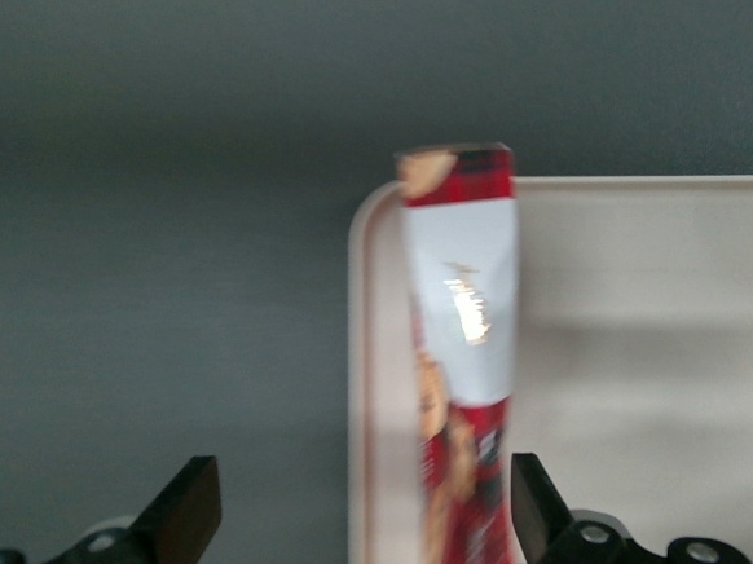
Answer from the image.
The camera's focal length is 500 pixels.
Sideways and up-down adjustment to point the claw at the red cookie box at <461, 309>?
Right: 3.3 cm, up: 4.7 cm

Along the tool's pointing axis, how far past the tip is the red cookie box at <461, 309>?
1.1 cm

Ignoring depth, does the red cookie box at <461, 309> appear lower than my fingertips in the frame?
No

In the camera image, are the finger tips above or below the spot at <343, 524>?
Above

